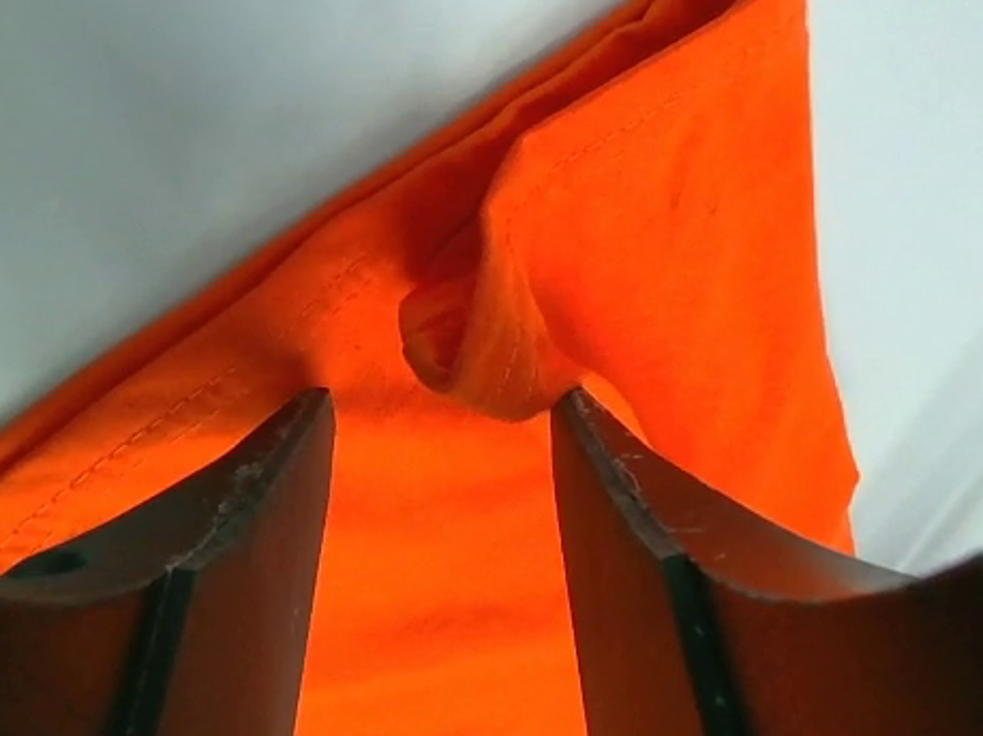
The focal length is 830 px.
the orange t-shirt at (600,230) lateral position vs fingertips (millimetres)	right by 33
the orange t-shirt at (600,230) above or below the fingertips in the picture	above
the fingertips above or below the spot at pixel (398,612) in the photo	above
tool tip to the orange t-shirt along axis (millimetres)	38
